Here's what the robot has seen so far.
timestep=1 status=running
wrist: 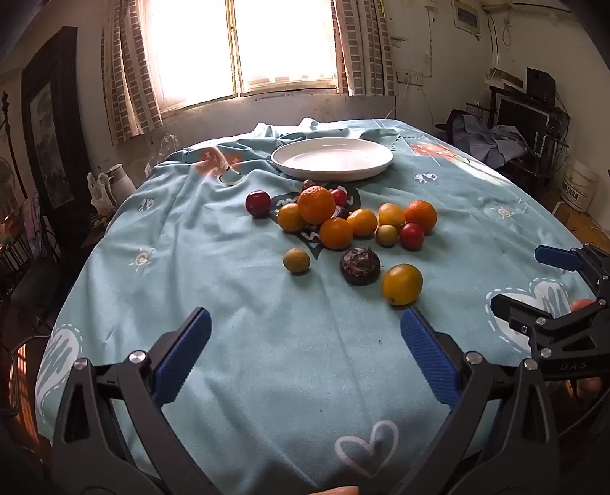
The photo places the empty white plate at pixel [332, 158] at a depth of twenty inches.
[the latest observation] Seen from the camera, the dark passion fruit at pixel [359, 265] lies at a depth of nine inches.
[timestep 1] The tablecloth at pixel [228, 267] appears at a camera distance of eleven inches.
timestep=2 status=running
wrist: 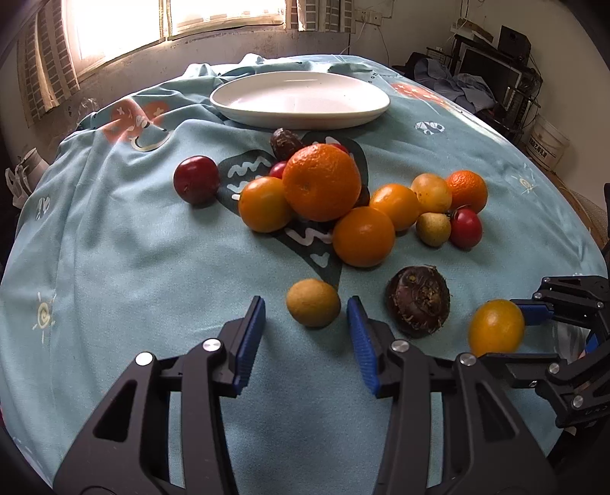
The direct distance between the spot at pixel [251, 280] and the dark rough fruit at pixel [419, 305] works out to four inches.
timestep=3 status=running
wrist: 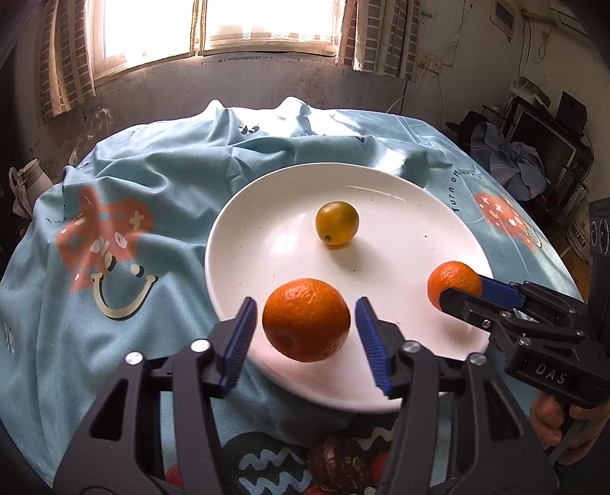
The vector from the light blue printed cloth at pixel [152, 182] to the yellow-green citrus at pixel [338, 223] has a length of eight inches.
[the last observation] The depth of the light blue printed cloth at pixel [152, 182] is eight inches.
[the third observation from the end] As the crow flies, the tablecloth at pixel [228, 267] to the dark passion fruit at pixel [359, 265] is six inches.
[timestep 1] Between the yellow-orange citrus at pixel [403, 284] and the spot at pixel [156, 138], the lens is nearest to the yellow-orange citrus at pixel [403, 284].
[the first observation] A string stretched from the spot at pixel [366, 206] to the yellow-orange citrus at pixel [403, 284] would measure seven inches.
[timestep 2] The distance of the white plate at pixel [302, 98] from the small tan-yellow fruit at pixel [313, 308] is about thirteen inches.
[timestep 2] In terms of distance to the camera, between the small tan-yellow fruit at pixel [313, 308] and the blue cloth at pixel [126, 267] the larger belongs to the blue cloth.
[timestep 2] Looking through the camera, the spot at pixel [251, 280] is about six inches away.
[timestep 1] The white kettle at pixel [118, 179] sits thirty-one inches from the camera.
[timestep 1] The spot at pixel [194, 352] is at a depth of three inches.
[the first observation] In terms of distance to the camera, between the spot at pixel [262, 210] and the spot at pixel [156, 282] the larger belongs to the spot at pixel [262, 210].
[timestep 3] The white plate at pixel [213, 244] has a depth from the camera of seven inches.
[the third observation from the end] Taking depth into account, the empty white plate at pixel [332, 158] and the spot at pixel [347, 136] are six inches apart.
